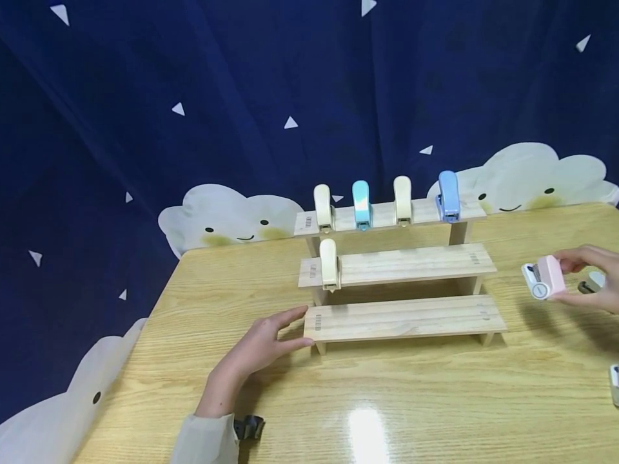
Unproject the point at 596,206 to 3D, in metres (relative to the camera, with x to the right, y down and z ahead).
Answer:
(0.626, -0.063, 0.638)

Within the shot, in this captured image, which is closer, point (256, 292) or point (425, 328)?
point (425, 328)

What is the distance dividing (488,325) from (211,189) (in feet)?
1.814

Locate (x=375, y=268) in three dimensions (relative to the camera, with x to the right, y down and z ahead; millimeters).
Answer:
(102, 64, 475)

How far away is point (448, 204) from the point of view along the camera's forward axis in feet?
1.410

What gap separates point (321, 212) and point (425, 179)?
0.272 metres

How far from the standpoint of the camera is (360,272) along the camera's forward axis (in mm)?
476

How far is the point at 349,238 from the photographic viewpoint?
0.730 m

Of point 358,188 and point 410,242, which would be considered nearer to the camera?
point 358,188

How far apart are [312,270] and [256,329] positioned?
0.130 metres

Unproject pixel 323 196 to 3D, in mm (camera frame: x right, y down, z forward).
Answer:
(23, -61, 477)

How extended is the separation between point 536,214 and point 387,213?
1.376 feet

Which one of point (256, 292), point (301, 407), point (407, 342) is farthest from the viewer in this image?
point (256, 292)

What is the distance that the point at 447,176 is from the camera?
0.441 meters

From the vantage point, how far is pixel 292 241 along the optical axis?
0.749m

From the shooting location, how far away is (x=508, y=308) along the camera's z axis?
48.9cm

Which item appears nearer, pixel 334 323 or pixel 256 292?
pixel 334 323

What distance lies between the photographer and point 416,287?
55.7cm

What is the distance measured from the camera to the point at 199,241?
2.515 ft

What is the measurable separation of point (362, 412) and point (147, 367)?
0.374 meters

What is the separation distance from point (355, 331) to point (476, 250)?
0.762 feet

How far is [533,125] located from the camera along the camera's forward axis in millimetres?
512

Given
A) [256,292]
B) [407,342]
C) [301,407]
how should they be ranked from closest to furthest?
[301,407], [407,342], [256,292]
